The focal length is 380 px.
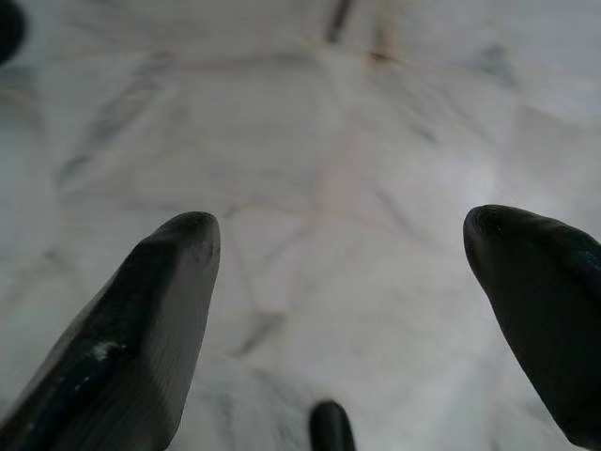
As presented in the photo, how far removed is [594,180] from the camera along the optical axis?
31.44 inches

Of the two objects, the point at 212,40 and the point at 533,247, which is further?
the point at 212,40

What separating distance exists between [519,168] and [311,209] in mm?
455

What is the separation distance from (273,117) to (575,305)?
2.738 feet

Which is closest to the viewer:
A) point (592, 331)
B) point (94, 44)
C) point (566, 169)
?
point (592, 331)

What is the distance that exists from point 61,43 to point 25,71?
0.109 metres

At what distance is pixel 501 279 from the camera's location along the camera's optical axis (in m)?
0.085

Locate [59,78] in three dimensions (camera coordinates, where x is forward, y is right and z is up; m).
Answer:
(0.912, -0.569, 0.339)

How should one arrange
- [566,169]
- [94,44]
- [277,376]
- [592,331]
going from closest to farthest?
[592,331] < [277,376] < [566,169] < [94,44]

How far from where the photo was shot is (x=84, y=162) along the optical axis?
2.819 ft

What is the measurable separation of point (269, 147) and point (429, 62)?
1.362 feet

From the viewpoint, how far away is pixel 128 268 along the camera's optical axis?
0.215ft

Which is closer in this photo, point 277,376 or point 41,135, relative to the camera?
point 277,376

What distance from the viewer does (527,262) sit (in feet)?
0.244

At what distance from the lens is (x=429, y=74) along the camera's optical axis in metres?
0.858

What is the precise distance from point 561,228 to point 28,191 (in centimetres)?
102.8

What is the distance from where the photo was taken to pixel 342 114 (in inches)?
33.39

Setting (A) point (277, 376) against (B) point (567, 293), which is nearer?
(B) point (567, 293)

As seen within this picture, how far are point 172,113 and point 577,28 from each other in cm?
94.6

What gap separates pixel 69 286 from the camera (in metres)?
0.823

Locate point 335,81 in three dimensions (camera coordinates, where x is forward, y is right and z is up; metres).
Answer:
(0.865, 0.086, 0.316)

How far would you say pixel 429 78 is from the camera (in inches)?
33.71

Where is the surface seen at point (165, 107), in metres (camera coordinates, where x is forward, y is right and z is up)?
(0.870, -0.302, 0.257)
